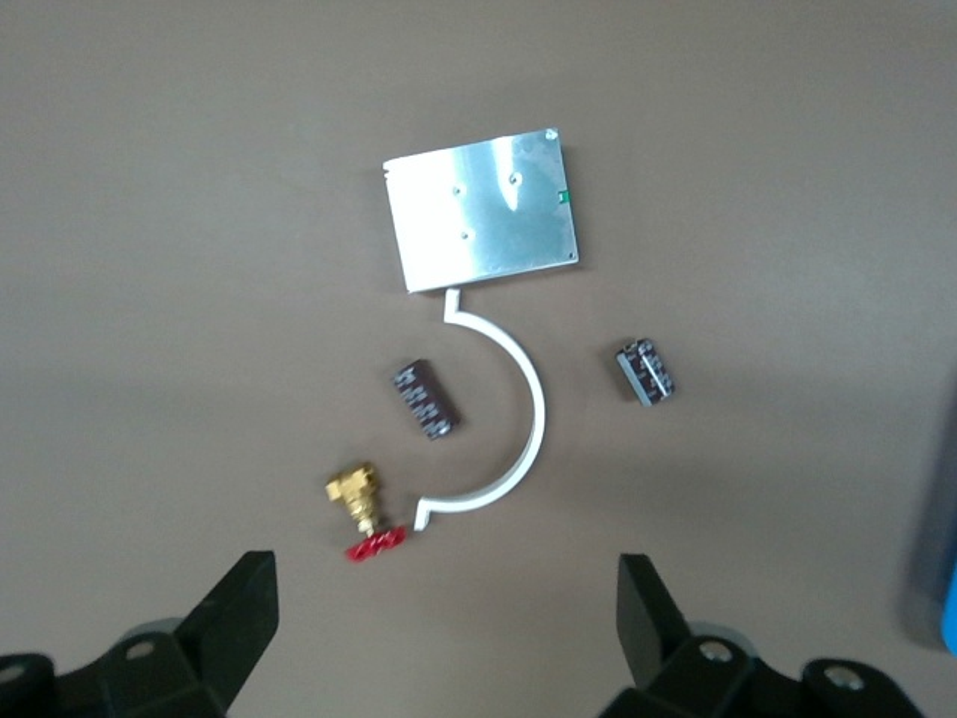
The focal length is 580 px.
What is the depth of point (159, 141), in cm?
46.9
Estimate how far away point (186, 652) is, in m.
0.111
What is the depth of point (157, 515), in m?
0.509
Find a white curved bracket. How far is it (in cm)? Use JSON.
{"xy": [497, 489], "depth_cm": 47.0}
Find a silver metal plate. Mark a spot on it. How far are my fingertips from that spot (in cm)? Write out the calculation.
Where the fingertips would meet: pixel (446, 584), depth ≈ 16.4 cm
Silver metal plate: pixel (483, 208), depth ≈ 42.7 cm
Ahead = object depth - fingertip depth = 42.7 - 16.4 = 26.3 cm
Right of the fingertips ≈ 1.1 cm
Down from the fingertips ≈ -17.8 cm
Total distance = √(ahead² + right² + down²) = √(26.3² + 1.1² + (-17.8)²) = 31.8 cm
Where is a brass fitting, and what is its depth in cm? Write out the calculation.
Location: (353, 486)
Opposite edges: (329, 498), (374, 498)
Apparent span = 374 - 329 = 45 px
Physical span ≈ 3.6 cm
Distance from the camera = focal length × physical span / apparent span = 580 × 3.6 / 45 = 46.4 cm
